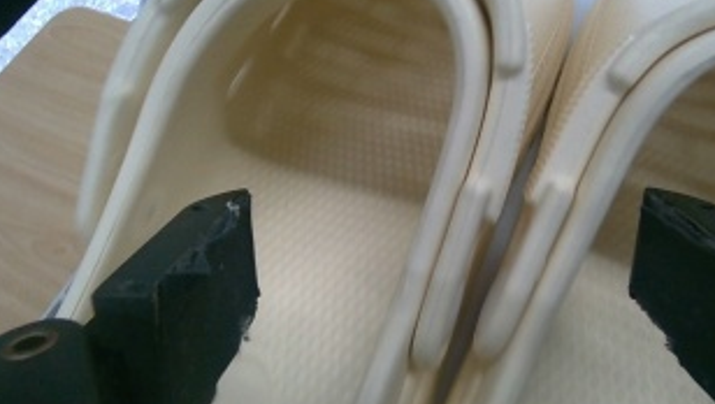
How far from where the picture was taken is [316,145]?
170 millimetres

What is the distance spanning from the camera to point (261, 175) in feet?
0.548

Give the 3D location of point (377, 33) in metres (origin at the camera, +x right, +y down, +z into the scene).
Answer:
(0.007, -0.061, 0.181)

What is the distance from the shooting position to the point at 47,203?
400 millimetres

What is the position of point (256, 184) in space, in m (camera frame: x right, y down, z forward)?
(-0.032, -0.006, 0.166)

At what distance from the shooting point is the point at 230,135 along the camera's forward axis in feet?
0.545

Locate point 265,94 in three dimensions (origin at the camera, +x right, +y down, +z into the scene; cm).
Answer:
(-3.1, -3.7, 17.4)

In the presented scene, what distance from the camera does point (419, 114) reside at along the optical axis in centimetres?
17.0

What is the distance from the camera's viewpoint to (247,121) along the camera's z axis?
0.559ft

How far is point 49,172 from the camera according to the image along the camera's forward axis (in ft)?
1.348

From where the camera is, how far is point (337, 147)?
0.557 feet

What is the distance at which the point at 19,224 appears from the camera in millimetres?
395
